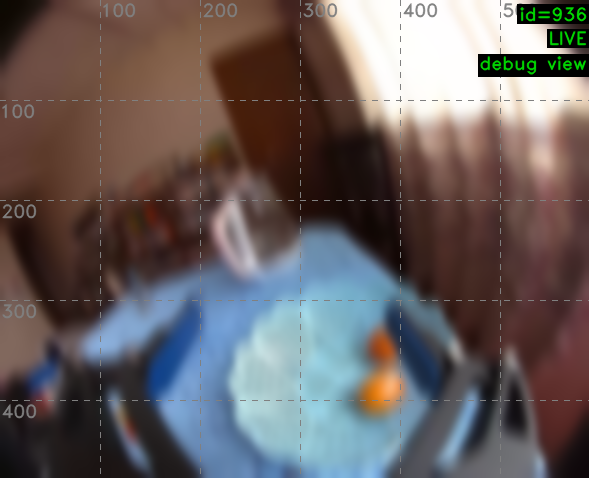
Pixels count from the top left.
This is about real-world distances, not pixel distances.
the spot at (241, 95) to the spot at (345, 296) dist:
2.030 metres
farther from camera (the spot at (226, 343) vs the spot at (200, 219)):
The spot at (200, 219)
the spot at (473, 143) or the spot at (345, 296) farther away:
The spot at (473, 143)
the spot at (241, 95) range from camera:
1.683 metres
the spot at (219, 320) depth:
0.364 metres
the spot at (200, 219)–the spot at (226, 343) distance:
1.866 metres
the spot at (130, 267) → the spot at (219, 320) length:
2.524 metres
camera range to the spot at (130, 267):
2.155 metres
